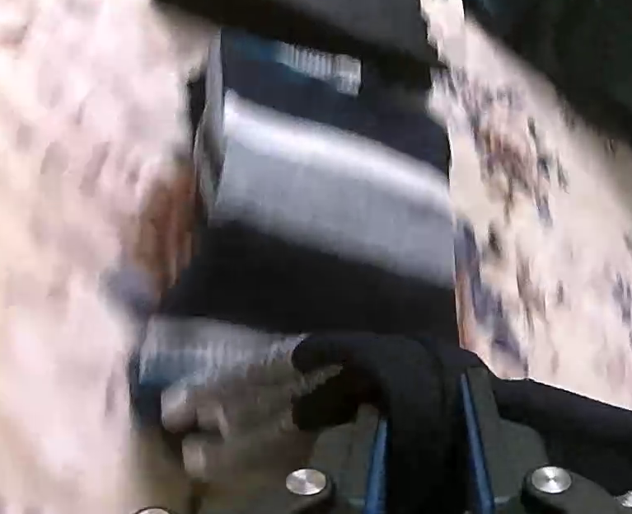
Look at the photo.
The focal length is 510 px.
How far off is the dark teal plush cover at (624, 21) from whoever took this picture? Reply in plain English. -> The photo places the dark teal plush cover at (624, 21) at a depth of 22.8 in.
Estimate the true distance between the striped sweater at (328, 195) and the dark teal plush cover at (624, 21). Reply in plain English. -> Straight-line distance, the striped sweater at (328, 195) to the dark teal plush cover at (624, 21): 22.9 in.
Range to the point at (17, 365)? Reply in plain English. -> The range from the camera to the point at (17, 365) is 9.4 in.
